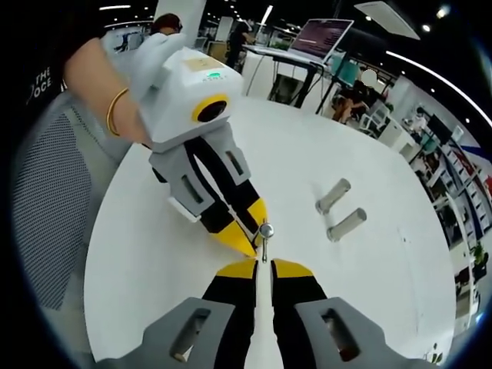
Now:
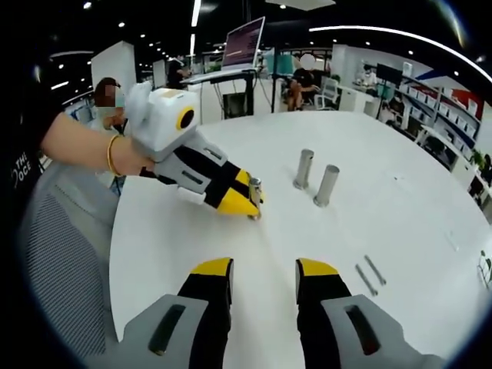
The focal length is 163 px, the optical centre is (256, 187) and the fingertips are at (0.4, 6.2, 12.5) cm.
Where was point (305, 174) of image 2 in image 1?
[331, 202]
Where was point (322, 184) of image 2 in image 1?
[343, 221]
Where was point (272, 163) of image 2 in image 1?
[304, 173]
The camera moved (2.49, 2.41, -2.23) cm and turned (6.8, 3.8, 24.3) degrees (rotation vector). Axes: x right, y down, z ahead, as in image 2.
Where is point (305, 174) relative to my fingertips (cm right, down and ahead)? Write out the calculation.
In image 1: (331, 202)
Lens distortion: too large to triangulate
Depth ≈ 24.5 cm
Right of the camera ≈ 7.6 cm
Down from the camera ≈ -1.9 cm
Offset = (right, down, depth) - fingertips = (7.6, -1.9, 24.5) - (0.4, 6.2, 12.5) = (7.2, -8.1, 12.0) cm
Would closing now pinch that exact spot? no
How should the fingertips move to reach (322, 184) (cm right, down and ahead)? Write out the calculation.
In image 1: (343, 221)
Lens distortion: too large to triangulate
Depth ≈ 21.6 cm
Right of the camera ≈ 9.2 cm
Down from the camera ≈ -0.4 cm
Offset = (right, down, depth) - fingertips = (9.2, -0.4, 21.6) - (0.4, 6.2, 12.5) = (8.8, -6.6, 9.1) cm
Would closing now pinch that exact spot? no
